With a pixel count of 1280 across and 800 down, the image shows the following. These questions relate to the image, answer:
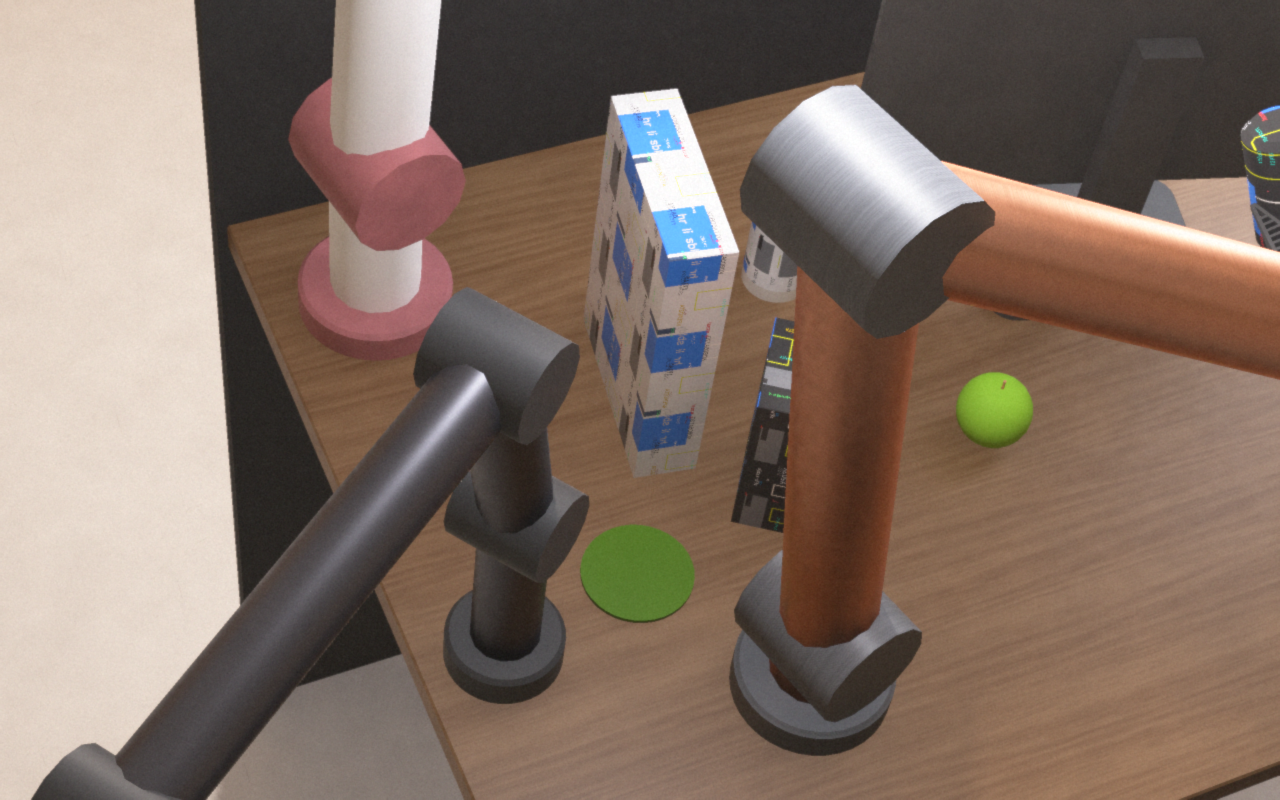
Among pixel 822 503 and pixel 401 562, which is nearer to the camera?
pixel 822 503

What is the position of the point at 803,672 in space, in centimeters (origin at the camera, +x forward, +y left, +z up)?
(169.0, -12.4, -20.7)

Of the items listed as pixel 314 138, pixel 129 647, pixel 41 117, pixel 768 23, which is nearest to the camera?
pixel 314 138

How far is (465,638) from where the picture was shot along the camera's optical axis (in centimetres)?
175.5

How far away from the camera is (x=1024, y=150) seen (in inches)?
78.79

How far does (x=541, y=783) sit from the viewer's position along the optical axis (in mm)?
1722

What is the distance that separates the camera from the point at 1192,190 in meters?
2.198

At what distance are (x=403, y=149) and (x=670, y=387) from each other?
29.0 cm

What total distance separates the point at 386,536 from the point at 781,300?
77.5cm

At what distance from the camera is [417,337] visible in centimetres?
195.4

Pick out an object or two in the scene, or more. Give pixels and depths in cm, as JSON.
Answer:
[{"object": "coaster", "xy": [637, 573], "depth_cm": 184.7}]

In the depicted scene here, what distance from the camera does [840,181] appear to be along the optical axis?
1.235 m

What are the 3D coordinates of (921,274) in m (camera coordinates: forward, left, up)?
(1.251, -0.159, 0.071)

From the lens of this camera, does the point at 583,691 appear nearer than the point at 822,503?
No

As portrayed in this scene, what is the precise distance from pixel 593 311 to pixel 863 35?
1.497ft

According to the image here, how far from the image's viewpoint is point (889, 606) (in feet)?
5.573

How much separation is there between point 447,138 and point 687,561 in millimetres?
488

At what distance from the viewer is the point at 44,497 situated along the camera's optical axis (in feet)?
9.383
